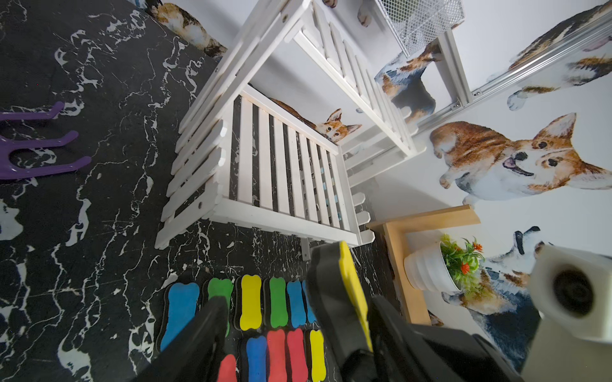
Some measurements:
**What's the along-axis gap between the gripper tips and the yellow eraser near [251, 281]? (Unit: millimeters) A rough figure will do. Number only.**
179

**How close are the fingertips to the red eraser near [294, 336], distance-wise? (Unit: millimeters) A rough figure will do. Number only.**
326

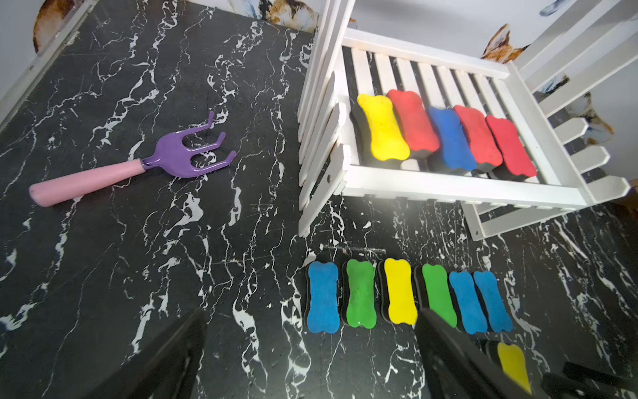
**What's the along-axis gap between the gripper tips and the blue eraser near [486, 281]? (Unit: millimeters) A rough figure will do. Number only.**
165

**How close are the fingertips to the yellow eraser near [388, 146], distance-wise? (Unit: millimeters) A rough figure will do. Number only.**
147

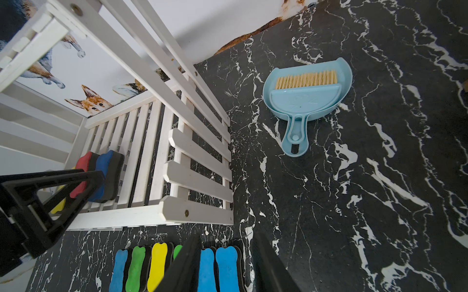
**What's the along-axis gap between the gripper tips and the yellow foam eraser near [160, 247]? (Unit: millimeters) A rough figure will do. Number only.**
134

